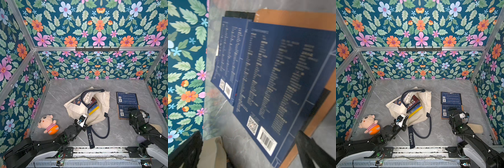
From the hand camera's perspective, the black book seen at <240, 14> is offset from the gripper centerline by 4.7 inches up.
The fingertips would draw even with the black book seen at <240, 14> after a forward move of 7.2 inches.
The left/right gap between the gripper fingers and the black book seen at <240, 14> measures 0.6 inches to the left.
